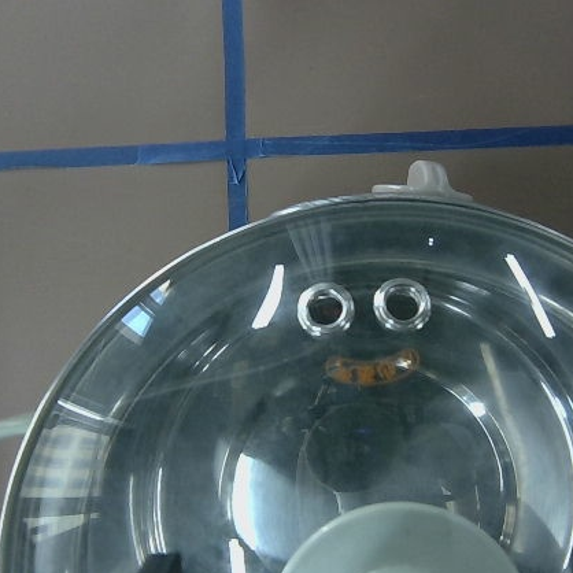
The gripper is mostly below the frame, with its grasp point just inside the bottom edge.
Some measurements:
how far to the lid from the fingertips
Say it as you would aloud. Answer: Thirteen centimetres.
